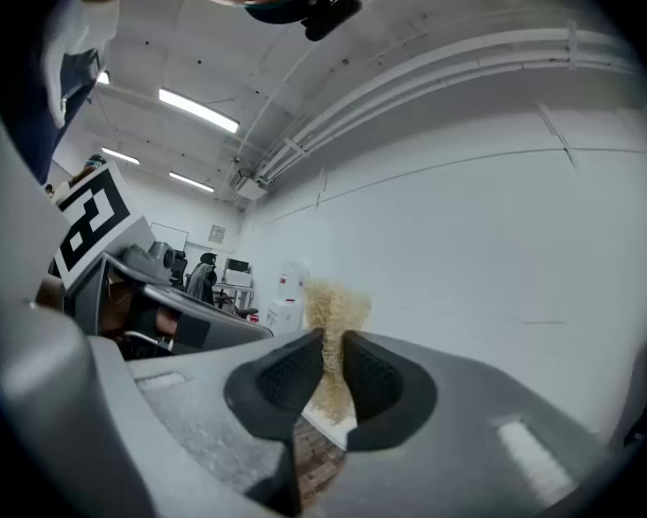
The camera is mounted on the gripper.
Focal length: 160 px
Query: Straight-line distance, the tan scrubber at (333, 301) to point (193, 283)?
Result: 167.6cm
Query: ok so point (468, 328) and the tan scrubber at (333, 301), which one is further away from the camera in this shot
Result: point (468, 328)
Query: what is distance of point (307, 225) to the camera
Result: 215.4cm
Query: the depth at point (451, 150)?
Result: 98.9cm
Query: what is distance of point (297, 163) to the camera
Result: 307.2cm
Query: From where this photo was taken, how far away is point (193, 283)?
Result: 125.2cm
